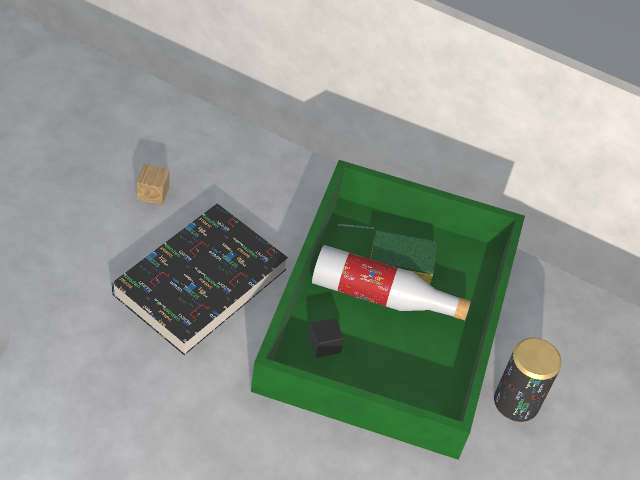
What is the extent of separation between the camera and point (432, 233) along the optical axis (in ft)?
5.78

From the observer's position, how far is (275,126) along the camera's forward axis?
2.14m

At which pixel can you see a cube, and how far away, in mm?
[325,337], 1571 mm

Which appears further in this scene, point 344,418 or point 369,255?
point 369,255

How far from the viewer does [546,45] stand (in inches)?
126.09

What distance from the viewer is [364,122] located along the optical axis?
2.01 m

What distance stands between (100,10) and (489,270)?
951mm

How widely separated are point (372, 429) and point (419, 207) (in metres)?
0.39

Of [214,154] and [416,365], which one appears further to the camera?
[214,154]

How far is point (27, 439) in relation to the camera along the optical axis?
1470 mm

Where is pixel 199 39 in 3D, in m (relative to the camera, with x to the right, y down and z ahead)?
(-0.225, -0.374, 2.079)

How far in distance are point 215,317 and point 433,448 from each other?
1.167 ft

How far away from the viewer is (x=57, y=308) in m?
1.60

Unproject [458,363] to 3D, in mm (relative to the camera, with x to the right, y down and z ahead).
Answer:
(200, 179, 1613)

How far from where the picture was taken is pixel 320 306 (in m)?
1.65

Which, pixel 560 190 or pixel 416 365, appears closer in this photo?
pixel 416 365

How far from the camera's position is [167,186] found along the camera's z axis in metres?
1.75

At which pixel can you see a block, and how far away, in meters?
[153,184], 1.714 meters

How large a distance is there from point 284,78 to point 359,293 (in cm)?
56.3
